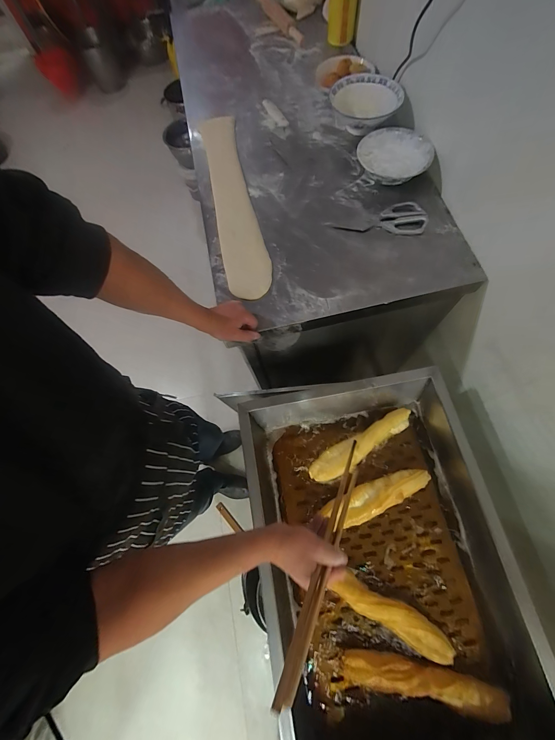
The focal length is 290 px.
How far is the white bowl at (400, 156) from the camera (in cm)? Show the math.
Opposite edges: (356, 155), (435, 155)
Physical size parallel to the image plane ≈ 20.5 cm
Size in pixels = 435 − 356 = 79 px
Distance = focal length × physical size / size in pixels = 290 × 20.5 / 79 = 75.3 cm
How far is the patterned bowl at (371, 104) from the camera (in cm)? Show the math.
Opposite edges: (328, 97), (404, 97)
Physical size parallel to the image plane ≈ 19.9 cm
Size in pixels = 404 − 328 = 76 px
Distance = focal length × physical size / size in pixels = 290 × 19.9 / 76 = 75.9 cm
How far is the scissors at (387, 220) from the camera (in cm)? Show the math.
Opposite edges: (326, 224), (427, 224)
Physical size parallel to the image plane ≈ 25.0 cm
Size in pixels = 427 − 326 = 101 px
Distance = focal length × physical size / size in pixels = 290 × 25.0 / 101 = 71.8 cm
